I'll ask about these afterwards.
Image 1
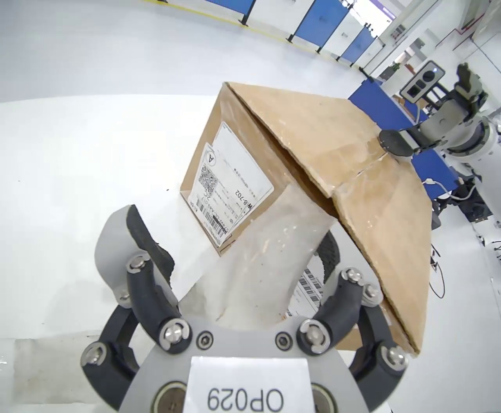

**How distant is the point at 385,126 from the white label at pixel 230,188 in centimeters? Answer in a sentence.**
I'd say 99.0 cm.

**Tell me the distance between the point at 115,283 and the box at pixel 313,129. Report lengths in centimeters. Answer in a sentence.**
The distance is about 19.0 cm.

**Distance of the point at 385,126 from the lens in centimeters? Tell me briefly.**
Somewhere near 82.2 cm.

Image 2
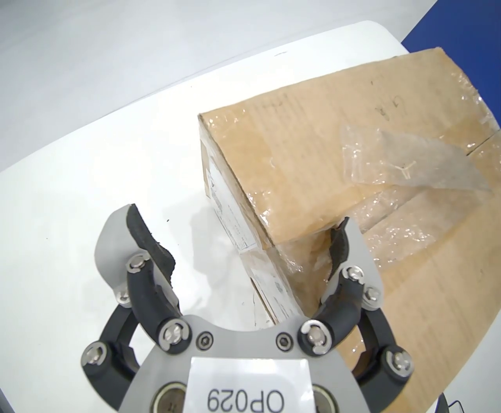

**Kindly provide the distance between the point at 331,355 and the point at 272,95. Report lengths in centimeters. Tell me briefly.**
Roughly 14.6 cm.

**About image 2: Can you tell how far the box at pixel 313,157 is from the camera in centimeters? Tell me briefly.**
Roughly 12.6 cm from the viewpoint.

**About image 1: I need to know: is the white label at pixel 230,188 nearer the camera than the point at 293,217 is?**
No

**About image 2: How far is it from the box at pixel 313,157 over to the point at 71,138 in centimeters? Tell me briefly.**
33.5 cm or so.

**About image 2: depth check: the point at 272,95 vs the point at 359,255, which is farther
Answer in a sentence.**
The point at 272,95 is farther.

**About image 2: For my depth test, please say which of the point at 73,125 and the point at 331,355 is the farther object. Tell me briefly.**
Looks like the point at 73,125.

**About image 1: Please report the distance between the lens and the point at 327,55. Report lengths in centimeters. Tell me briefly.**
450.2 cm or so.

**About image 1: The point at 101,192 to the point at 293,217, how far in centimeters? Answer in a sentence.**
That's roughly 22.3 cm.

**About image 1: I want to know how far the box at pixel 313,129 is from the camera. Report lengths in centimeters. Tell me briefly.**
Roughly 17.6 cm from the viewpoint.

